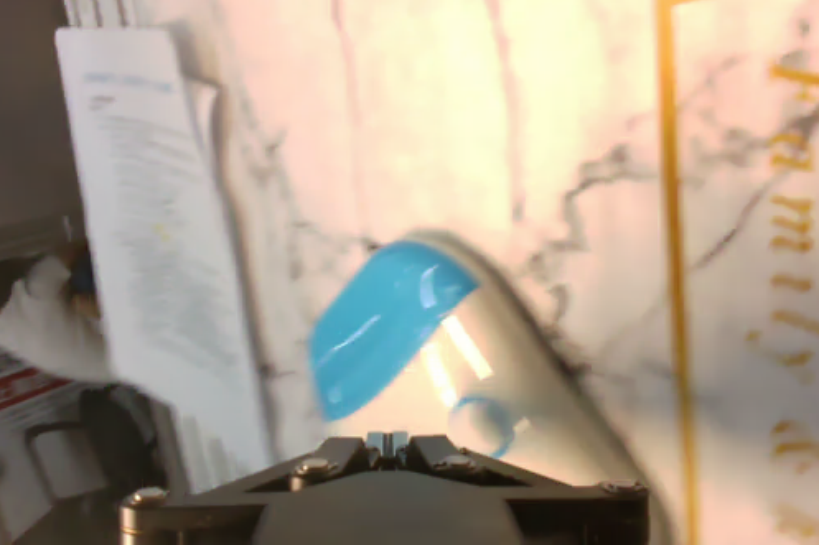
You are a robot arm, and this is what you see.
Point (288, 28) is 0.0 centimetres above the tabletop.
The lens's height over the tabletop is 22.5 centimetres.
